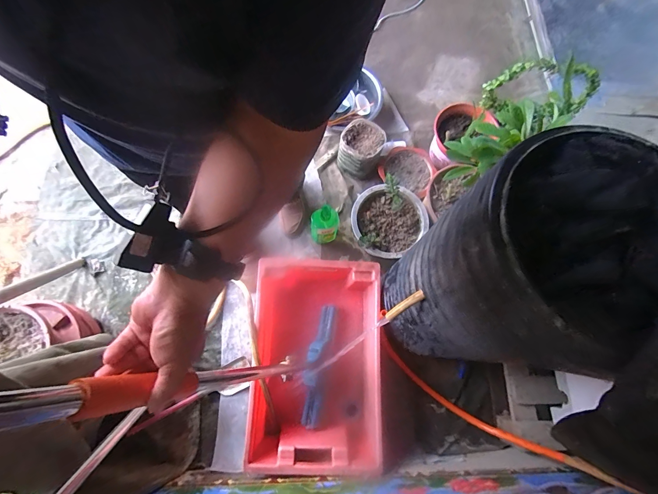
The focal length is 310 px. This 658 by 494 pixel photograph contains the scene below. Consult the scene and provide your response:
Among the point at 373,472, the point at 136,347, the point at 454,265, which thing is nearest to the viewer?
the point at 136,347

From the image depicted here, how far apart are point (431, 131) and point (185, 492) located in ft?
4.824

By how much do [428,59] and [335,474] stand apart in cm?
169.6

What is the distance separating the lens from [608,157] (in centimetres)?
41.3

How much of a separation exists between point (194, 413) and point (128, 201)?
80.3 cm

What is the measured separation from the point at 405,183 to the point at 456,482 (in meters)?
0.944

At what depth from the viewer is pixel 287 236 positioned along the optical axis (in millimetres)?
1200

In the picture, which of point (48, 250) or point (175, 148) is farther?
point (48, 250)

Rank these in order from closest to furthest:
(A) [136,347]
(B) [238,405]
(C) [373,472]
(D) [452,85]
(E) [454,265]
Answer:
(A) [136,347] < (E) [454,265] < (C) [373,472] < (B) [238,405] < (D) [452,85]

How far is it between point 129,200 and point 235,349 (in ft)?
2.290

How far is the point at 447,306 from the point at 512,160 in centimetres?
25.3

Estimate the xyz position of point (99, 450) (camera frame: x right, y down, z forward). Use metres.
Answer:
(-0.413, 0.367, 0.559)

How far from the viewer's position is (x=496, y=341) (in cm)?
46.8

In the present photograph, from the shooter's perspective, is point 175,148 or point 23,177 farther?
point 23,177

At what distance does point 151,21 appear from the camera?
0.907 ft

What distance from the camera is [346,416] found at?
94.5 centimetres

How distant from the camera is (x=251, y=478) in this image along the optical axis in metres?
0.831

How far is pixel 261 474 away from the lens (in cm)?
83.9

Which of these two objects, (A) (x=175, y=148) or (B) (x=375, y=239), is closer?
(A) (x=175, y=148)

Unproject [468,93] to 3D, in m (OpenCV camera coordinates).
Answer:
(0.638, -0.701, 1.417)

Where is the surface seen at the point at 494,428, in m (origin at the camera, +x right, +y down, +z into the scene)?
(0.517, 0.566, 0.967)

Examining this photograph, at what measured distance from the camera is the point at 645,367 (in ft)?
1.009

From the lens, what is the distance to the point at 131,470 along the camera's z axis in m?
0.871
